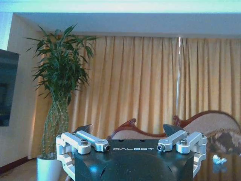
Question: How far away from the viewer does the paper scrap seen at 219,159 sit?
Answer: Approx. 0.62 m

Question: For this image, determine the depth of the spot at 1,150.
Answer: Approx. 2.06 m

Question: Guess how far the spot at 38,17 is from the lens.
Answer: Approx. 2.20 m

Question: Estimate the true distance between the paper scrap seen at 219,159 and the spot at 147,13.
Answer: Approx. 1.84 m

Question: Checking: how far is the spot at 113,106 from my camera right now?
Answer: Approx. 2.57 m

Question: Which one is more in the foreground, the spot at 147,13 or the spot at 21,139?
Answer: The spot at 147,13

